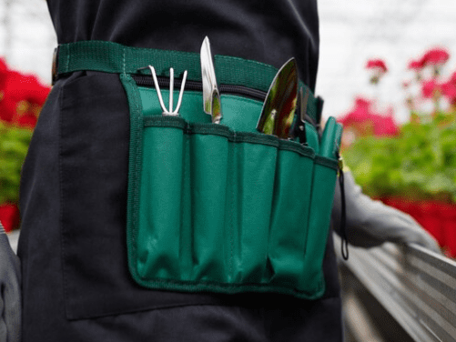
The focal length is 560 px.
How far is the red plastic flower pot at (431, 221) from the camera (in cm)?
187.6
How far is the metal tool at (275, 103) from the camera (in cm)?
77.9
